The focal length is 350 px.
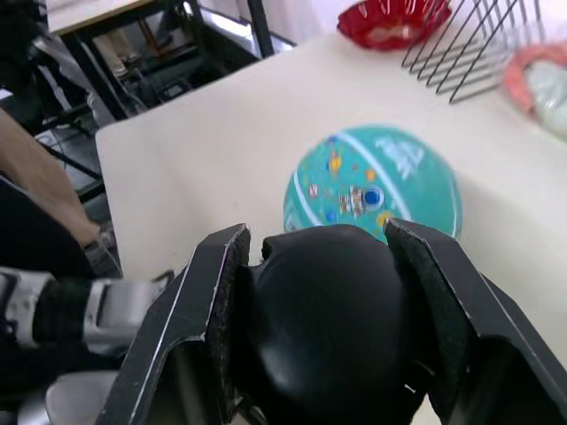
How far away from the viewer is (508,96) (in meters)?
0.53

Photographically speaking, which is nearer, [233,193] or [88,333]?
[88,333]

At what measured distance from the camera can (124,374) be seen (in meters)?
0.06

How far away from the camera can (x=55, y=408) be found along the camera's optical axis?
15.51 inches

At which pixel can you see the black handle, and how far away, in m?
(323, 328), 0.066 m

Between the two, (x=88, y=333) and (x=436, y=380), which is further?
(x=88, y=333)

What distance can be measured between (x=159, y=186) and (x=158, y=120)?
213mm

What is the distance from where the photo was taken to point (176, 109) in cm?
73.4

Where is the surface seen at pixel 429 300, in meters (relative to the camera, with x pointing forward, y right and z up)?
(0.071, 0.030, -0.019)

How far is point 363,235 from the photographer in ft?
0.28

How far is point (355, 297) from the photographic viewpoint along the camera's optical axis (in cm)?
6.9

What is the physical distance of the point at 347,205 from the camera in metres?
0.28

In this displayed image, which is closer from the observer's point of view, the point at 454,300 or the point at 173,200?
the point at 454,300

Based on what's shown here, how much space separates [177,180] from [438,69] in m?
0.50

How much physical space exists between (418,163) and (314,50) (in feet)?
1.93

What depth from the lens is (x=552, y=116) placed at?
0.44 m

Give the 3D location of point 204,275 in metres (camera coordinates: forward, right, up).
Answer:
(0.069, -0.016, -0.013)
